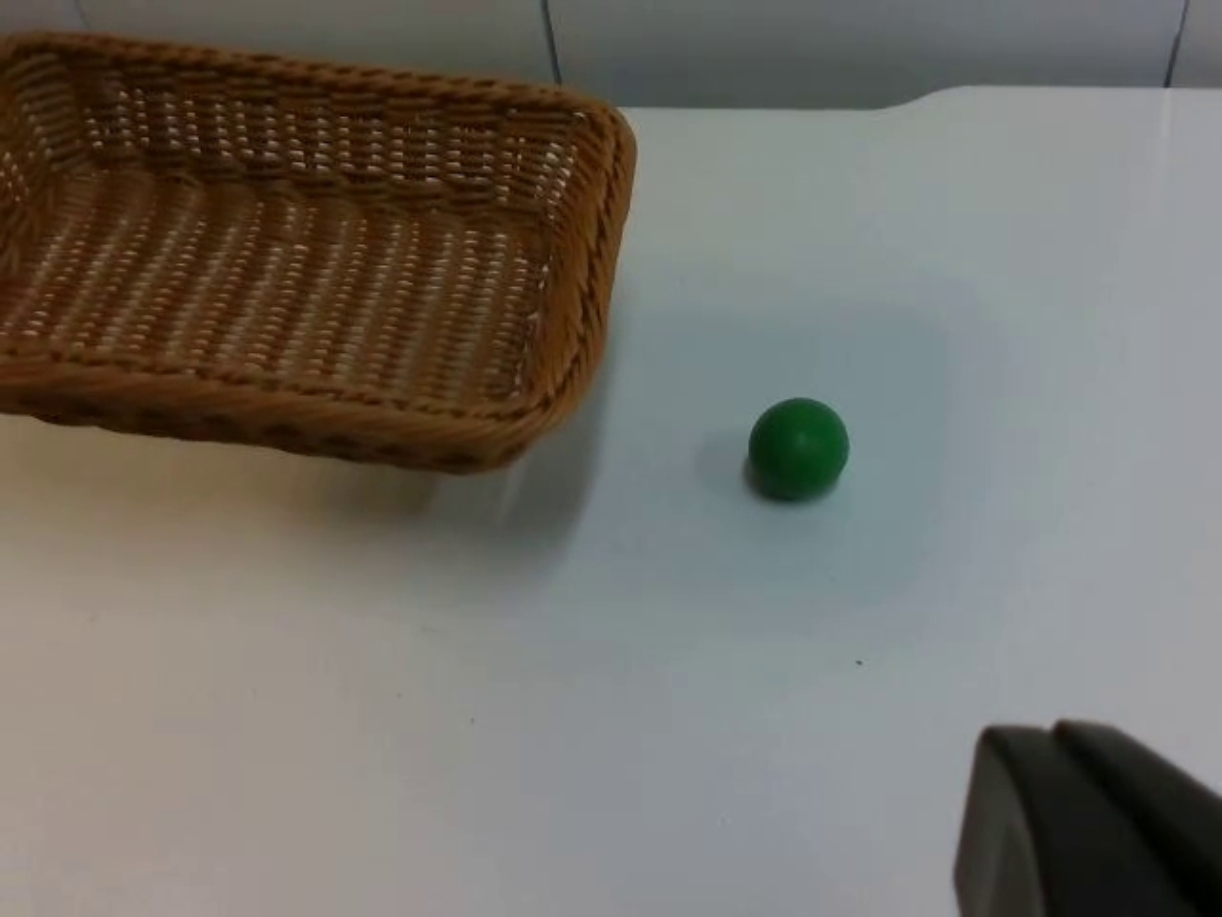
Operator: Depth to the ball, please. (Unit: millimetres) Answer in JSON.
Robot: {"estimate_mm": 496}
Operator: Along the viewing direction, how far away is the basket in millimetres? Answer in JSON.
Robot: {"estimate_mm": 436}
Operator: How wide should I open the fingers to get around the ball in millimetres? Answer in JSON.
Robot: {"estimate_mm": 42}
